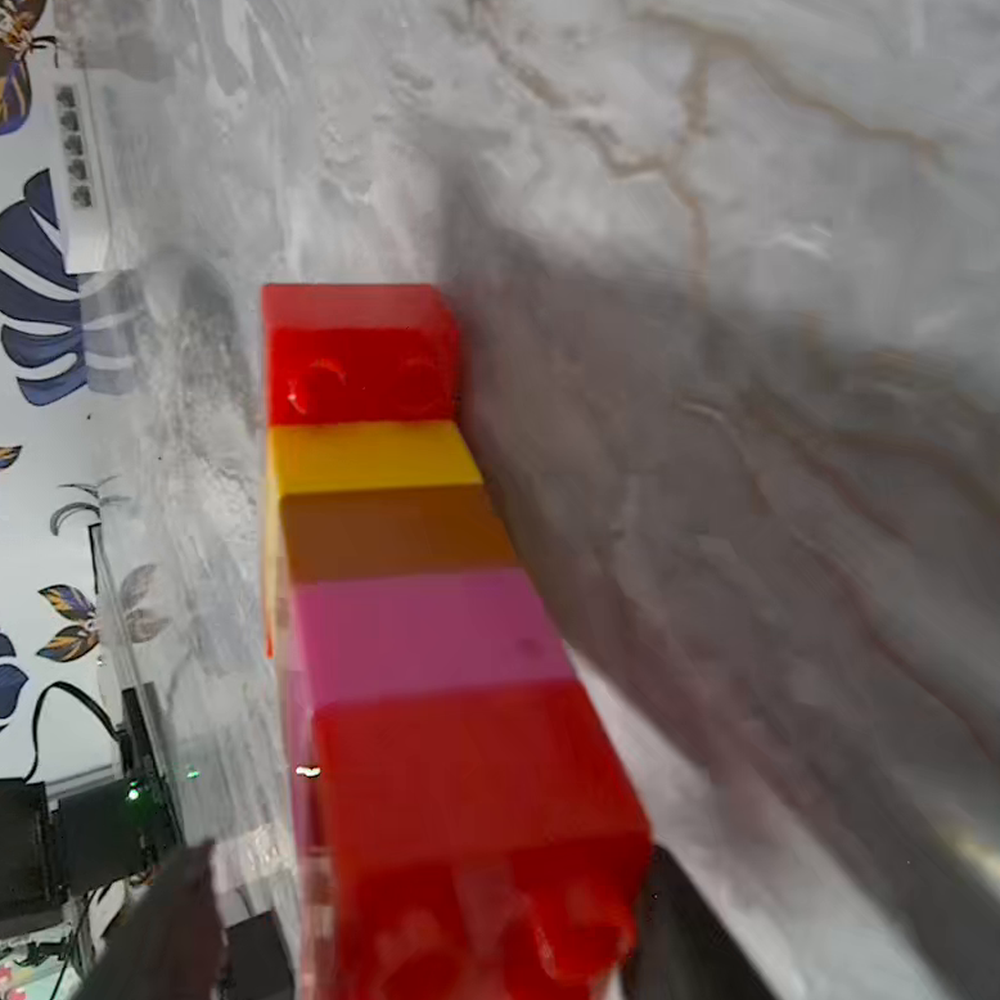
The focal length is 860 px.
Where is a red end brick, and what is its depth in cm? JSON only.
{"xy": [468, 829], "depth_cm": 8.2}
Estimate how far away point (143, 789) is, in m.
0.611
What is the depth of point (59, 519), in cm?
81.8
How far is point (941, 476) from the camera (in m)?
0.078
